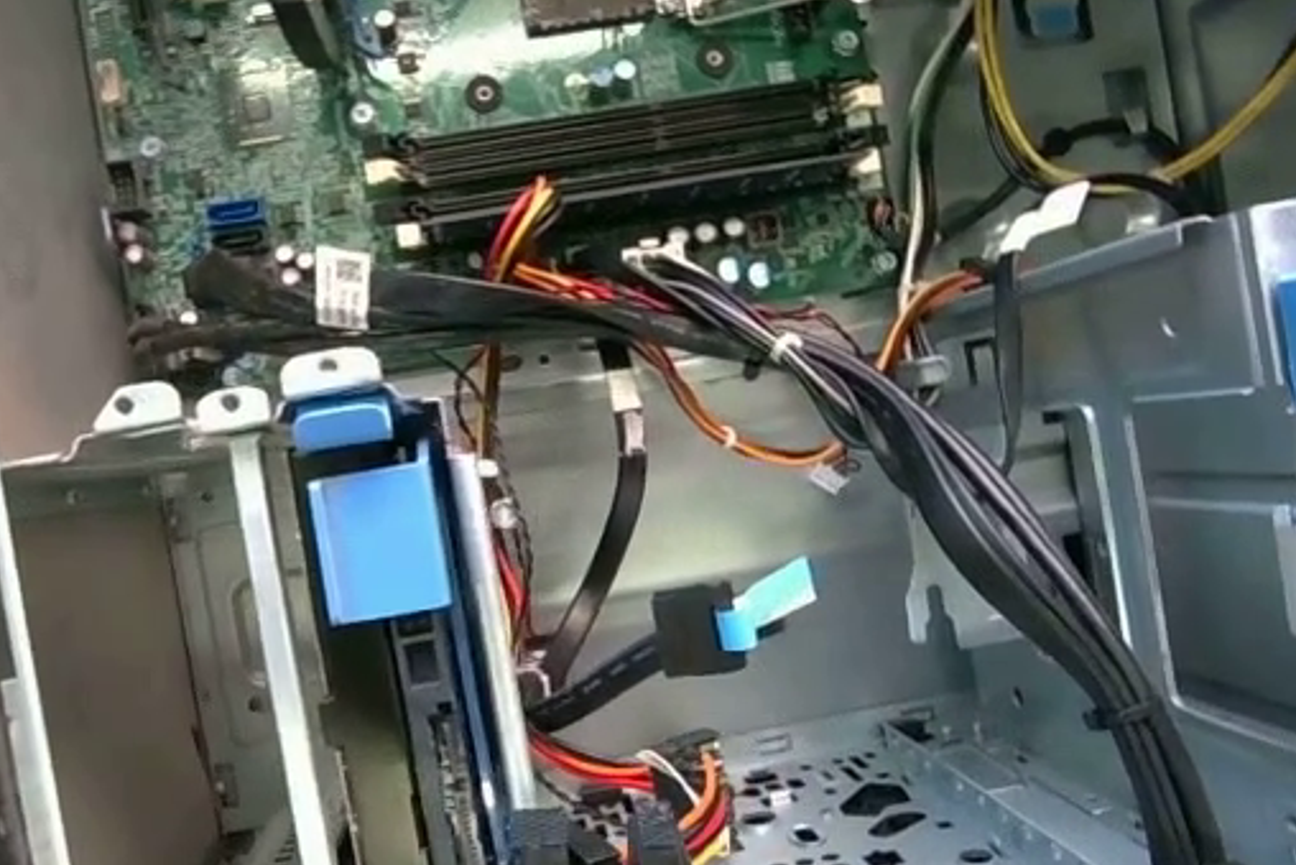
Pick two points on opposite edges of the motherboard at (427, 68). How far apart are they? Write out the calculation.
Physical size ≈ 24.4 cm
Edge pixels: (94, 74), (867, 61)
Size in pixels = sqrt((867 - 94)^2 + (74 - 61)^2) = 773 px
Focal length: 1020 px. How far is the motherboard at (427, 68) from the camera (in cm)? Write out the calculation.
Depth = focal length * physical size / size in pixels = 1020 * 24.4 / 773 = 32.2 cm
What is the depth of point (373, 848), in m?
0.183
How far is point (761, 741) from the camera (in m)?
0.339
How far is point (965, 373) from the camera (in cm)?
28.7
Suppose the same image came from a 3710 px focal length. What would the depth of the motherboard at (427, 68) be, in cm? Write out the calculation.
Depth = focal length * physical size / size in pixels = 3710 * 24.4 / 773 = 117.1 cm
